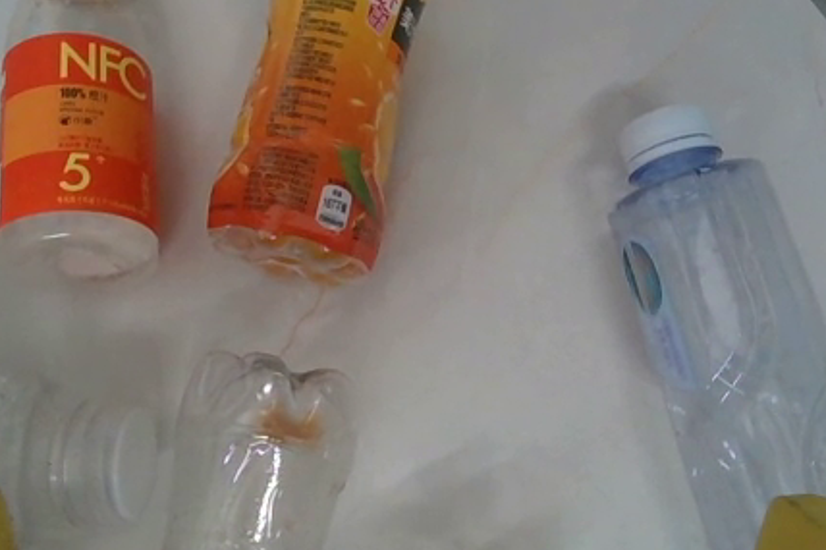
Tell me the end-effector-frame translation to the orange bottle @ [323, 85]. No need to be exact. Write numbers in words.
two centimetres to the left, one centimetre up, twenty centimetres forward
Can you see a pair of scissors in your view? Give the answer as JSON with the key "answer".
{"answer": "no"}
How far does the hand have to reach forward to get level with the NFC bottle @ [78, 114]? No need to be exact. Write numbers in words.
twenty centimetres
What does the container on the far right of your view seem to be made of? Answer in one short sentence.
It seems to be made of clear plastic.
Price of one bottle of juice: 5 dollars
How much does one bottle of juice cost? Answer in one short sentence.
One bottle of juice costs 5 dollars.
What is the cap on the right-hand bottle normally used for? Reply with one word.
Sealing
